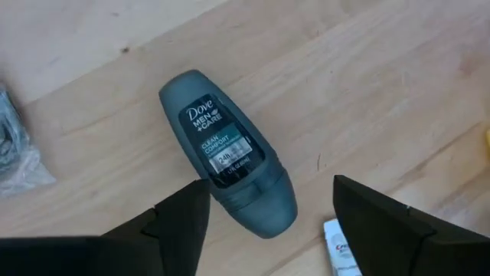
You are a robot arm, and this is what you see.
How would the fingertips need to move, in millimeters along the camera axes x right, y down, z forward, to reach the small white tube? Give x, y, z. 68, 80, 86
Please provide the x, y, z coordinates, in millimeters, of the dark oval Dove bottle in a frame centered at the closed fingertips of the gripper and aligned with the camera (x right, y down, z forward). -18, -11, 27
